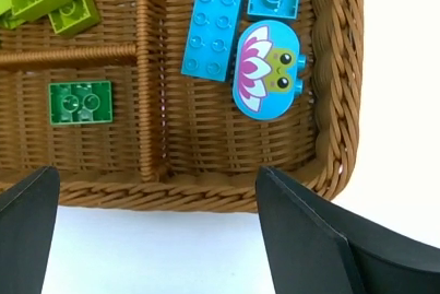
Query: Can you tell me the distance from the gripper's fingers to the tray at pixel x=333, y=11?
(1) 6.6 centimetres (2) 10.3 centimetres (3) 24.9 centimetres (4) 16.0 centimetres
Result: 4
